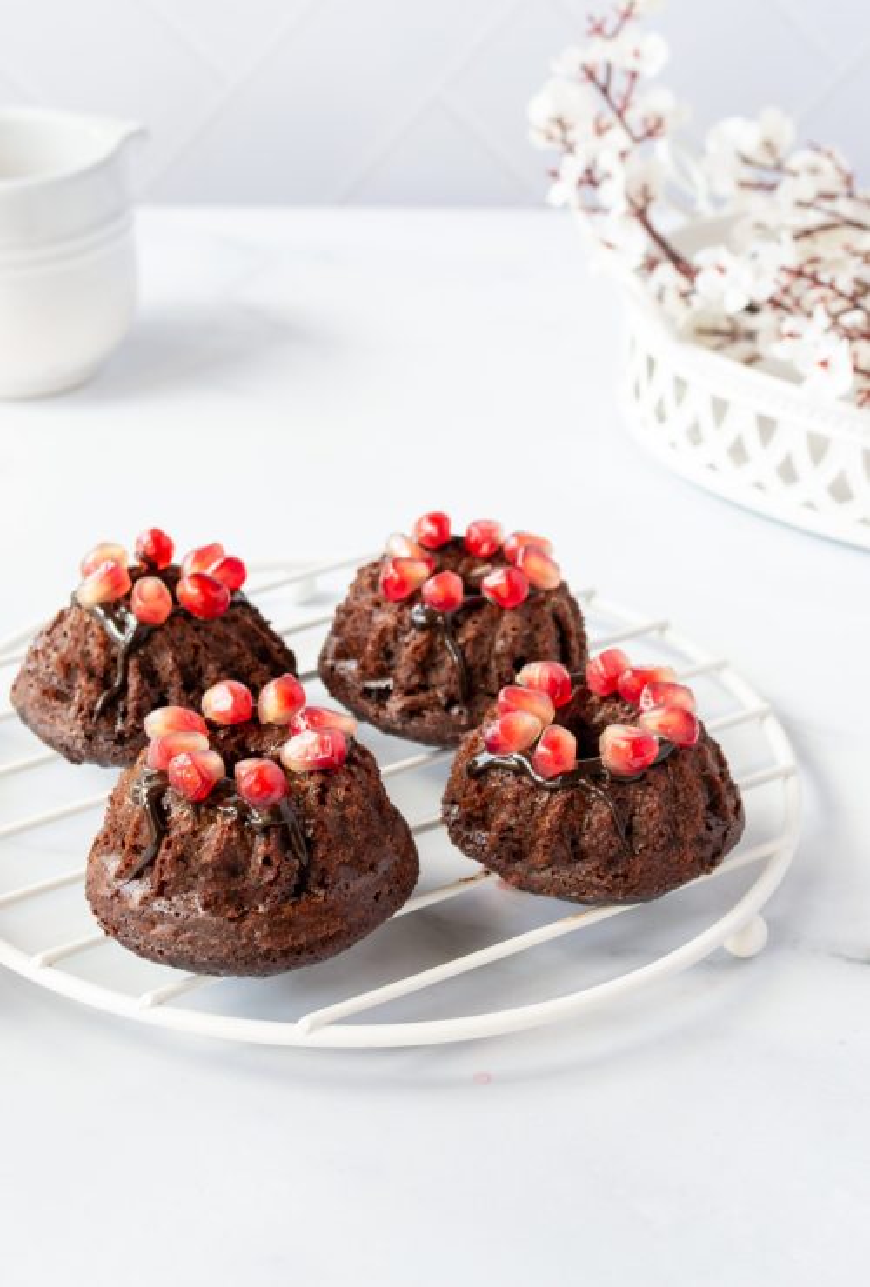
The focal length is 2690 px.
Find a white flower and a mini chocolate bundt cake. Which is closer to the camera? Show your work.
White flower: pixel (816, 353), depth: about 76.2 cm
Mini chocolate bundt cake: pixel (247, 839), depth: about 59.9 cm
Depths: 59.9 < 76.2
Closer to the camera: mini chocolate bundt cake
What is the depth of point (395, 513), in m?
0.842
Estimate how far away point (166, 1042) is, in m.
0.606
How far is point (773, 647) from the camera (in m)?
0.763
